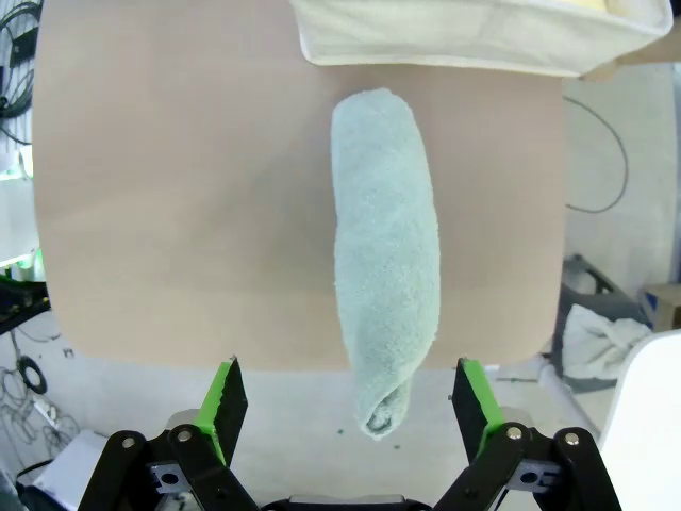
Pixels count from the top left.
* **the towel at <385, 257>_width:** 67 mm.
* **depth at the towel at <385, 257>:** 215 mm.
